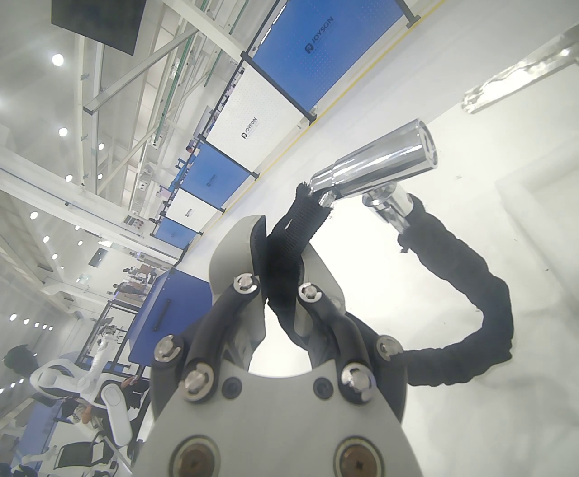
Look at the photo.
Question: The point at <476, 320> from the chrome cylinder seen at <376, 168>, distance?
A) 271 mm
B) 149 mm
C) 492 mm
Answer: A) 271 mm

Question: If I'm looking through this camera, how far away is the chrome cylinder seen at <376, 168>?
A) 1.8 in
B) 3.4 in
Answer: B) 3.4 in

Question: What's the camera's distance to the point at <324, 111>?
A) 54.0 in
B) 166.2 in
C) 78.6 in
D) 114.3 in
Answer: D) 114.3 in

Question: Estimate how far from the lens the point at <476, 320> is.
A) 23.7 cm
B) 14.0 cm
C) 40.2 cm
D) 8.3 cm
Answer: A) 23.7 cm

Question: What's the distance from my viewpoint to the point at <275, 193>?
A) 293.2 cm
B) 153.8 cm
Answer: A) 293.2 cm

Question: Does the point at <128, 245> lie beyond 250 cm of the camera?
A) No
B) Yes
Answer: B) Yes

